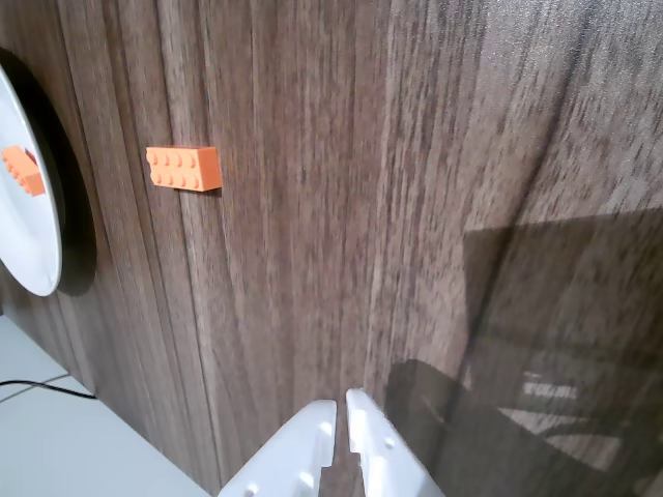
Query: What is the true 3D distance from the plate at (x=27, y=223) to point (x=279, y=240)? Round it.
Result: 29 cm
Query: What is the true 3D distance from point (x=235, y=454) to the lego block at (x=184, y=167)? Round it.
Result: 18 cm
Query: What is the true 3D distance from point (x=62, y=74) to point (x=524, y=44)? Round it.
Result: 24 cm
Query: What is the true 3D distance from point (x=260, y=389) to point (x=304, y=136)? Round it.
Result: 13 cm
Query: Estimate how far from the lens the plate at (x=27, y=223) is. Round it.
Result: 32 cm
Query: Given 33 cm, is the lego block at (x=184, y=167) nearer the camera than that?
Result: yes
